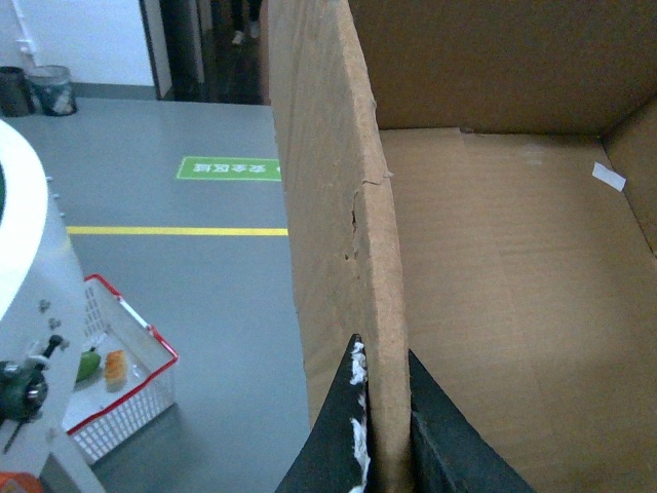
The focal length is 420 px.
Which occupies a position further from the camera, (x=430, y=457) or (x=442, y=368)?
(x=442, y=368)

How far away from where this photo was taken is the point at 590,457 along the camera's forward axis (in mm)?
261

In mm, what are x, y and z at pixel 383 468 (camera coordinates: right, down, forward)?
(8, 37, 72)

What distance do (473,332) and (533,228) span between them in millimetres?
108

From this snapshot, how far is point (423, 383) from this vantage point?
75mm

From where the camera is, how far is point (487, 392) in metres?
0.27

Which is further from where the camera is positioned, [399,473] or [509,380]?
[509,380]

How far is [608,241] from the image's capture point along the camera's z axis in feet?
1.10

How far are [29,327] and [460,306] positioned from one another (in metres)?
0.48

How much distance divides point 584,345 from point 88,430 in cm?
112.2

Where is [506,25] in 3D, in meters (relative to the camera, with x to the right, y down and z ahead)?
(0.103, -0.143, 0.253)

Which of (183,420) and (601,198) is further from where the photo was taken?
(183,420)

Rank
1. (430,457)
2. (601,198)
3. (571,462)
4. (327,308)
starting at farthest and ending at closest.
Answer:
(601,198)
(571,462)
(327,308)
(430,457)

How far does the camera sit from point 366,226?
0.08 meters

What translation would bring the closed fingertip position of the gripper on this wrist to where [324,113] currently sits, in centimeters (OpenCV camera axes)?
(-1.2, -6.3, 1.6)

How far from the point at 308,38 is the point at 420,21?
14.0 centimetres

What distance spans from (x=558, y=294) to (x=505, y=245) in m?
0.05

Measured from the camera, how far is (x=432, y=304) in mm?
284

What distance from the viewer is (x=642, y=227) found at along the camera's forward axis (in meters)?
0.35

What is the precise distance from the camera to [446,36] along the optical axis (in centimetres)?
25.5

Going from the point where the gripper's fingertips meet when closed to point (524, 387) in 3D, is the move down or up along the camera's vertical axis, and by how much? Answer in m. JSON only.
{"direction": "down", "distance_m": 0.064}

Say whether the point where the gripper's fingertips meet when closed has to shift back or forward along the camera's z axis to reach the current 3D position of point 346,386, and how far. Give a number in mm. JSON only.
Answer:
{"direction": "back", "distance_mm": 27}

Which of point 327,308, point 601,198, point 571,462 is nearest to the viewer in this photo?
point 327,308

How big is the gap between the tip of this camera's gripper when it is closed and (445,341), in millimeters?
188

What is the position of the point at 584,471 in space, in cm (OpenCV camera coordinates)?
(15.3, 13.4, 25.7)

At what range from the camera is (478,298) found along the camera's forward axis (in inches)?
11.52
